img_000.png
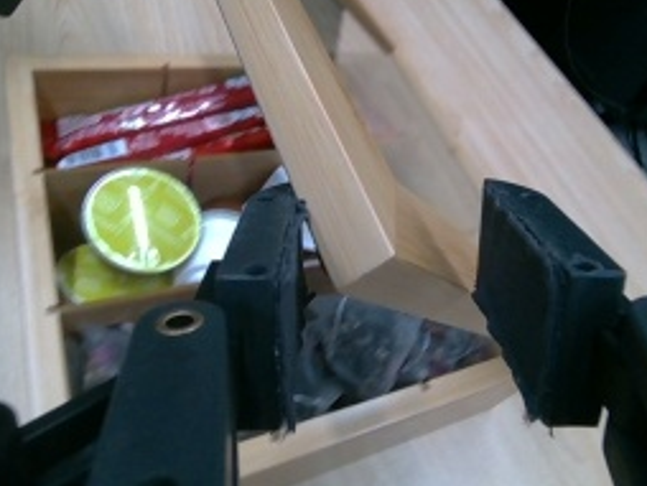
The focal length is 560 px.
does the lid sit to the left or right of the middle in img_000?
left
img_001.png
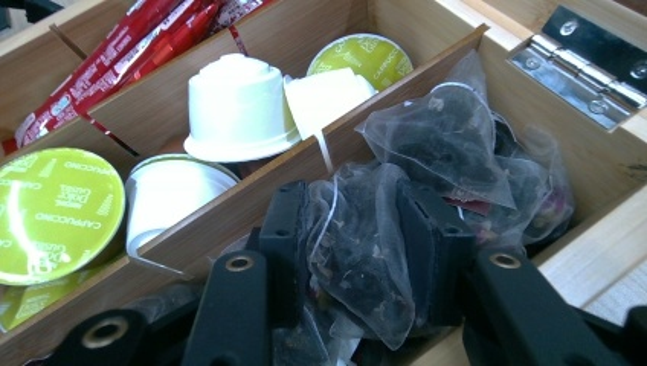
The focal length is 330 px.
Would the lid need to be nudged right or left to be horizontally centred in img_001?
right
